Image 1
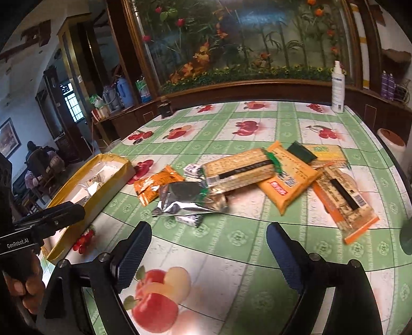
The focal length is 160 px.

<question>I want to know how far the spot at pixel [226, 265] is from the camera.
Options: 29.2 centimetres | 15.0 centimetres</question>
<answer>15.0 centimetres</answer>
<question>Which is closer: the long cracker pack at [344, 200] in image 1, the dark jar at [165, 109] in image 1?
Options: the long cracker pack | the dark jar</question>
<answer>the long cracker pack</answer>
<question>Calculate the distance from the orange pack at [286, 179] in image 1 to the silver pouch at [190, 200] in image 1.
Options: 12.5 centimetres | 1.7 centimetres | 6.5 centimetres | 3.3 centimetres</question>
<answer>12.5 centimetres</answer>
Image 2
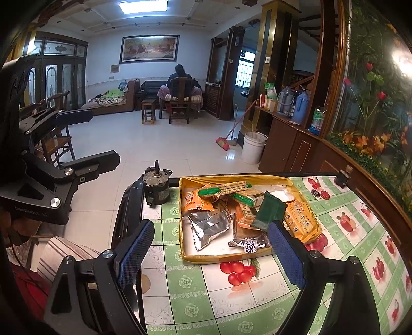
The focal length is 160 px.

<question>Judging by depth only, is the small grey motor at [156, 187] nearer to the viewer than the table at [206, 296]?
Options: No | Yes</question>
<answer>No</answer>
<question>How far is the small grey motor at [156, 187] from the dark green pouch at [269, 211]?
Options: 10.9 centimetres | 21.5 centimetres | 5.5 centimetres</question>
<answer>21.5 centimetres</answer>
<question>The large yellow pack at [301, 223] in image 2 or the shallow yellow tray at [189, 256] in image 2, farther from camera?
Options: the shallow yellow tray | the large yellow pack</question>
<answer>the large yellow pack</answer>
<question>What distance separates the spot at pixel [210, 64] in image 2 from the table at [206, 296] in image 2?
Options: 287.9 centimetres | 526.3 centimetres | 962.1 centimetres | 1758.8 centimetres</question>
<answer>526.3 centimetres</answer>
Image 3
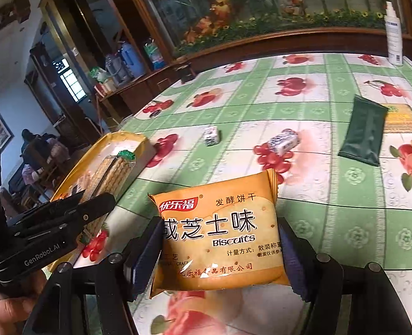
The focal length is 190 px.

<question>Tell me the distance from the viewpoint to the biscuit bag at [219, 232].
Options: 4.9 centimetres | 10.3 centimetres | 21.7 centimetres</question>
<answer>10.3 centimetres</answer>
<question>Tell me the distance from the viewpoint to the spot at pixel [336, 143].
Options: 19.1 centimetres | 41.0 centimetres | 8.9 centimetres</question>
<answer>19.1 centimetres</answer>
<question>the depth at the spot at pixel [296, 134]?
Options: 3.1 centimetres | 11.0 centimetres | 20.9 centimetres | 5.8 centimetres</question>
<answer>20.9 centimetres</answer>
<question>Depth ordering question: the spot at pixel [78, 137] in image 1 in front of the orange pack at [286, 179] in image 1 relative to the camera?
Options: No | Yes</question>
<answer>No</answer>
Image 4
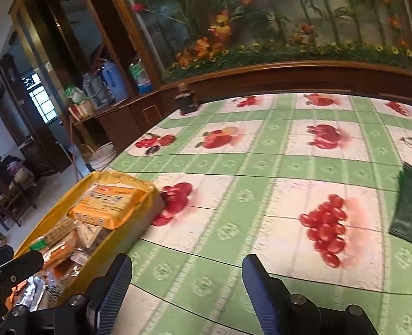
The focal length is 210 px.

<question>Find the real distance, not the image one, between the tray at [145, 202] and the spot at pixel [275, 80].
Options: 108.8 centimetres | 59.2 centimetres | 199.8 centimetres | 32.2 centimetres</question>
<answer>108.8 centimetres</answer>
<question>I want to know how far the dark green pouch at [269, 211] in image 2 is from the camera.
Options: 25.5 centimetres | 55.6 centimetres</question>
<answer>25.5 centimetres</answer>
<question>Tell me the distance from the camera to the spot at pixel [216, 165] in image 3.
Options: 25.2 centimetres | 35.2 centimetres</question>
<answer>25.2 centimetres</answer>
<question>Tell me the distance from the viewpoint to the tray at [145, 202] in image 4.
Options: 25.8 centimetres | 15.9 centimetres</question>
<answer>25.8 centimetres</answer>
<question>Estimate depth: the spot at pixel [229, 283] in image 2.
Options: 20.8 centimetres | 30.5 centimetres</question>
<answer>20.8 centimetres</answer>
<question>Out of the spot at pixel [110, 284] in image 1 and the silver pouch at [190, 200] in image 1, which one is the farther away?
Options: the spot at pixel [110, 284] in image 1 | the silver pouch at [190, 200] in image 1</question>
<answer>the silver pouch at [190, 200] in image 1</answer>
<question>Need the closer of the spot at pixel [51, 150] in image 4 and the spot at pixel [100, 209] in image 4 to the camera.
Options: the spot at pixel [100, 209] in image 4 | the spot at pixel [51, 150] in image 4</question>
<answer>the spot at pixel [100, 209] in image 4</answer>
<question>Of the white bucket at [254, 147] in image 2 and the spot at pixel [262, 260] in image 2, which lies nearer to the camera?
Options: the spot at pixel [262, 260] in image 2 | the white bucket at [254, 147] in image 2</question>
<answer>the spot at pixel [262, 260] in image 2</answer>
